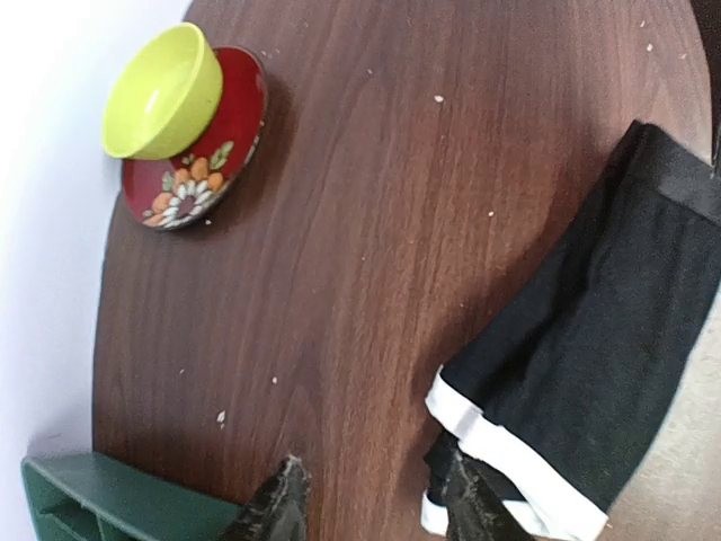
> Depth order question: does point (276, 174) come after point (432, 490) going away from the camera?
yes
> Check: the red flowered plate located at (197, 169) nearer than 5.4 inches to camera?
no
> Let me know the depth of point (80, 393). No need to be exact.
11 inches
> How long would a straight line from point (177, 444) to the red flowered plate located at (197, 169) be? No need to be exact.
8 inches
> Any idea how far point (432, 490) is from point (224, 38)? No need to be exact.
15 inches
